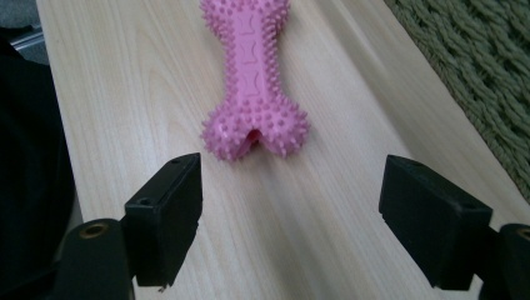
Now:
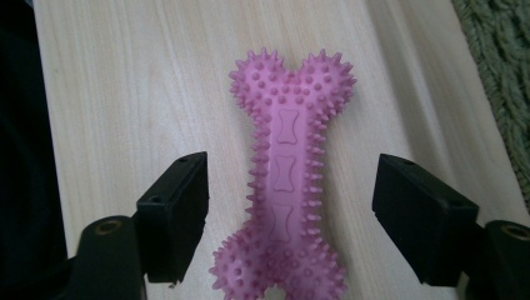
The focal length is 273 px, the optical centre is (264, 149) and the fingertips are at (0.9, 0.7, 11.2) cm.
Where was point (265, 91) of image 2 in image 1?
[226, 6]
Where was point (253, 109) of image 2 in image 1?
[219, 21]
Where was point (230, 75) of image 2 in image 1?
[200, 5]
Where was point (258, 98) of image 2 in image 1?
[221, 11]
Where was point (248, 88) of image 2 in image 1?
[213, 6]
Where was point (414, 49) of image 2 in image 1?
out of view
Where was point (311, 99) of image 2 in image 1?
[260, 5]
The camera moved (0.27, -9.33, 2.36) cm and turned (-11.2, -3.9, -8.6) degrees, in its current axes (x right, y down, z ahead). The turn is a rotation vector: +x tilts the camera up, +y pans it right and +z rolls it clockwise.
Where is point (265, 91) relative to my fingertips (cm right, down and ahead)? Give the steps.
In image 1: (226, 6)
Lens distortion: small
With the camera's turn undone = (226, 6) rotated by (11.2, 3.9, 8.6) degrees = (270, -73)
Parallax in y = -73 − 91 = -164 px
Pixels from centre = -73 − 149 = -222 px
Depth = (focal length × move down − pixels from centre × move ahead) / parallax = (273 × (-9.33) − (-222) × 2.36) / (-164) = (-2547.09 − (-523.92)) / (-164) = -2023.17 / (-164) = 12.3 cm
Right of the camera = (x − centre x) × depth / focal length = (265 − 264) × 12.3 / 273 = 0.0 cm
Down from the camera = (y − centre y) × depth / focal length = (91 − 149) × 12.3 / 273 = -2.6 cm
Offset = (right, down, depth) − fingertips = (0.0, -2.6, 12.3) − (0.9, 0.7, 11.2) = (-0.9, -3.3, 1.1) cm
Would closing now pinch that exact spot? no
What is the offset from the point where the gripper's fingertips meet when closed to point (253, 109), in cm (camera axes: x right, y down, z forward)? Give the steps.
In image 1: (219, 21)
Lens distortion: small
With the camera's turn undone = (219, 21) rotated by (11.2, 3.9, 8.6) degrees = (260, -55)
Parallax in y = -55 − 109 = -164 px
Pixels from centre = -55 − 149 = -204 px
Depth = (focal length × move down − pixels from centre × move ahead) / parallax = (273 × (-9.33) − (-204) × 2.36) / (-164) = (-2547.09 − (-481.44)) / (-164) = -2065.65 / (-164) = 12.6 cm
Right of the camera = (x − centre x) × depth / focal length = (253 − 264) × 12.6 / 273 = -0.5 cm
Down from the camera = (y − centre y) × depth / focal length = (109 − 149) × 12.6 / 273 = -1.8 cm
Offset = (right, down, depth) − fingertips = (-0.5, -1.8, 12.6) − (0.9, 0.7, 11.2) = (-1.4, -2.5, 1.4) cm
Would closing now pinch that exact spot? no
